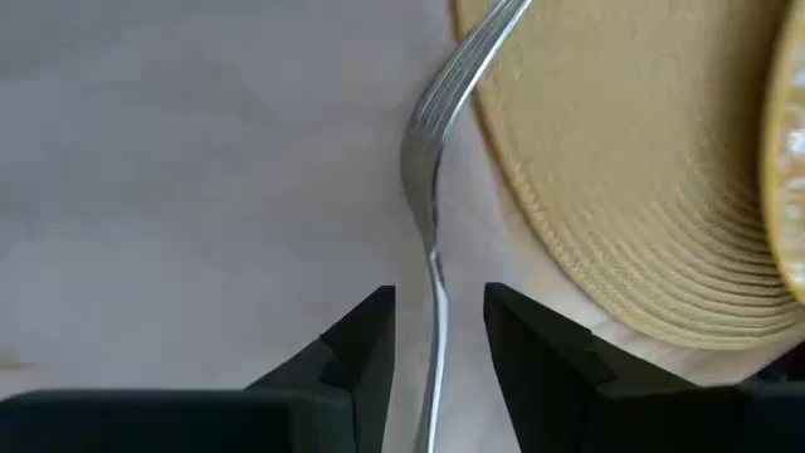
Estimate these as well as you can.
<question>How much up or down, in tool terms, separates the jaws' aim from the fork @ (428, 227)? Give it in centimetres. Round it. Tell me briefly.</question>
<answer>Target offset 1 centimetre up.</answer>
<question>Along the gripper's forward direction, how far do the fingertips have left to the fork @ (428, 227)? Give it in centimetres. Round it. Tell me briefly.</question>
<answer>3 centimetres more.</answer>
